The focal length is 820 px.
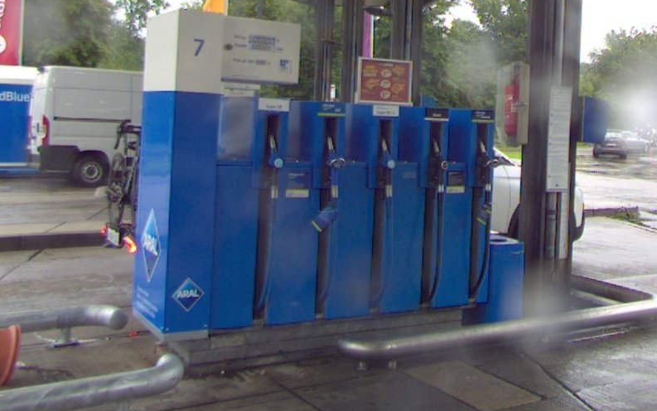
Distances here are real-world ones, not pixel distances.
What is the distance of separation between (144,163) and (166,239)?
45 centimetres

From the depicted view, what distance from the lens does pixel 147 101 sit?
16.4 feet

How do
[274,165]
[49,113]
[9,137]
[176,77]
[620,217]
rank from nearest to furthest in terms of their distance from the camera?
[176,77]
[274,165]
[620,217]
[49,113]
[9,137]

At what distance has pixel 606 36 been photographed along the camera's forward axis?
74050 millimetres

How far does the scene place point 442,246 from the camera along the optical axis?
5.63 meters

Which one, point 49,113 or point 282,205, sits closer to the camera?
point 282,205

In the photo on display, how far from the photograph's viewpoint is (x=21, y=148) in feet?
64.8

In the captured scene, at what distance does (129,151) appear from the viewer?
465 cm

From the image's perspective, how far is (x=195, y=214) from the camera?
15.7 feet

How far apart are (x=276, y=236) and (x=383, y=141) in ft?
2.92

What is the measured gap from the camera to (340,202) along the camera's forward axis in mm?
5252

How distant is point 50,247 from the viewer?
9125 millimetres

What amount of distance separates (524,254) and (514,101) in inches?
46.2

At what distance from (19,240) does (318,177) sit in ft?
17.5

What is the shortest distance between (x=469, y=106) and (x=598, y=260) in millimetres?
3640

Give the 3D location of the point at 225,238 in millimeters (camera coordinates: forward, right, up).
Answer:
(4872, -585, -178)

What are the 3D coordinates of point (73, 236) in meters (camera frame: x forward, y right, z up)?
(9.57, -2.83, -0.31)

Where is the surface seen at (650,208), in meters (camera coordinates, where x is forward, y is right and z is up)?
(13.55, 5.51, -0.07)

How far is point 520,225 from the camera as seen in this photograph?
6291 mm

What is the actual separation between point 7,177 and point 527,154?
52.0 feet

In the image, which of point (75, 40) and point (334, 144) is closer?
point (334, 144)

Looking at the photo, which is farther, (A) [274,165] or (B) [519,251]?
(B) [519,251]

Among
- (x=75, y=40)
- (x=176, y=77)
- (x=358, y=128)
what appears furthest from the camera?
(x=75, y=40)
